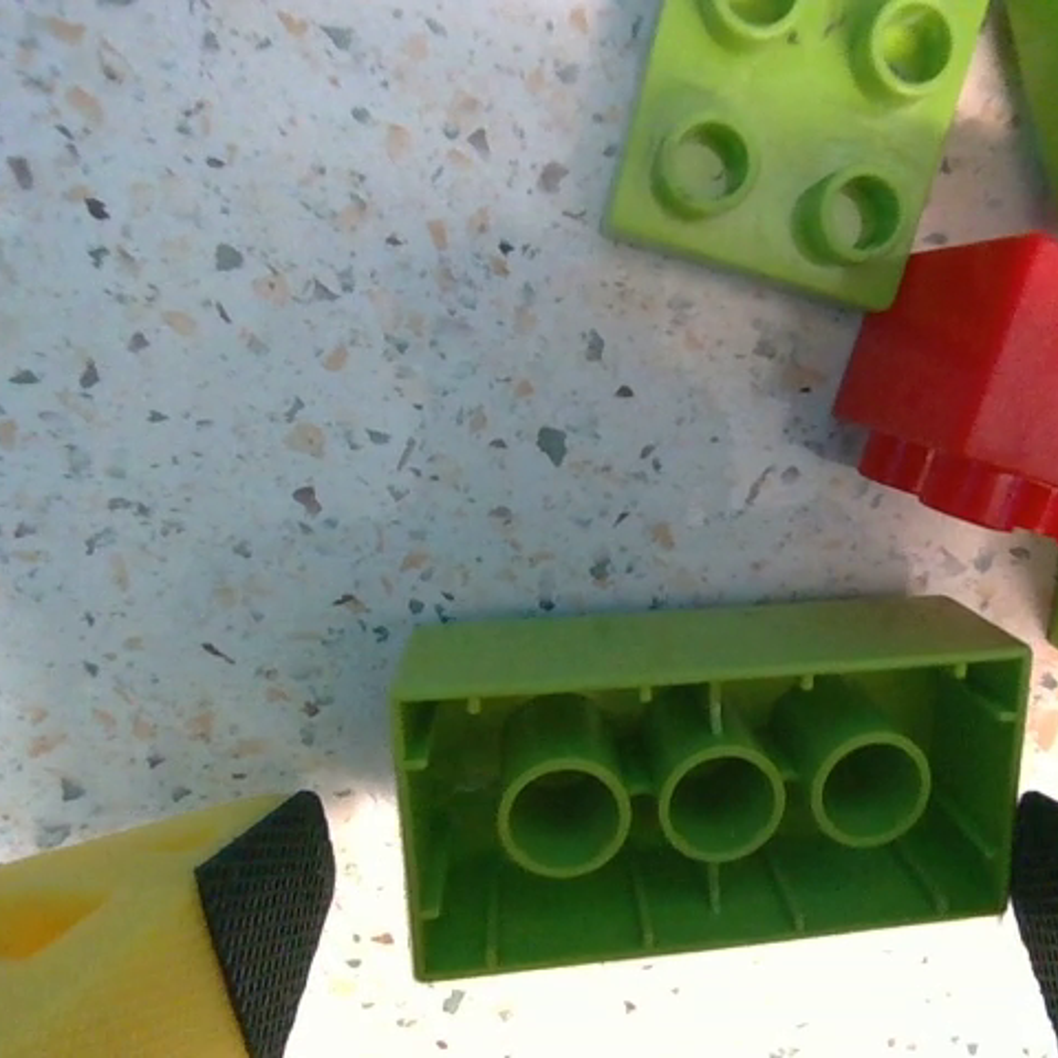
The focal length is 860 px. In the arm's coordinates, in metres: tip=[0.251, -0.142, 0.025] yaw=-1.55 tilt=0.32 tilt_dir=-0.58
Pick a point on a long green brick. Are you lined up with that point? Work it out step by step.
Long green brick: pixel (666, 781)
Spot straight below the gripper: (670, 842)
Offset right in the image ≈ -0.001 m
Offset up in the image ≈ 0.010 m
Image right, in the arm's axes = (cos(yaw), sin(yaw)) = (cos(-1.55), sin(-1.55)) = (0.021, -1.000)
Image up, in the arm's axes = (-sin(yaw), cos(yaw)) = (1.000, 0.021)
Move = offset right × image right + offset up × image up = -0.001 × (0.021, -1.000) + 0.010 × (1.000, 0.021) = (0.010, 0.001) m
Target = tip + move = (0.251, -0.142) + (0.010, 0.001) = (0.261, -0.141) m
Distance to move = √(0.010² + 0.001²) = 0.010 m
Lined up (within 0.02 m)? 0.010 < 0.02, so yes
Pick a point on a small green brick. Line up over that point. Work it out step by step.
Small green brick: pixel (794, 120)
Spot straight below the gripper: (670, 842)
Offset right in the image ≈ 0.014 m
Offset up in the image ≈ 0.075 m
Image right, in the arm's axes = (cos(yaw), sin(yaw)) = (cos(-1.55), sin(-1.55)) = (0.021, -1.000)
Image up, in the arm's axes = (-sin(yaw), cos(yaw)) = (1.000, 0.021)
Move = offset right × image right + offset up × image up = 0.014 × (0.021, -1.000) + 0.075 × (1.000, 0.021) = (0.075, -0.012) m
Target = tip + move = (0.251, -0.142) + (0.075, -0.012) = (0.326, -0.154) m
Distance to move = √(0.075² + (-0.012)²) = 0.076 m
Lined up already (within 0.02 m)? 0.076 ≥ 0.02, so no
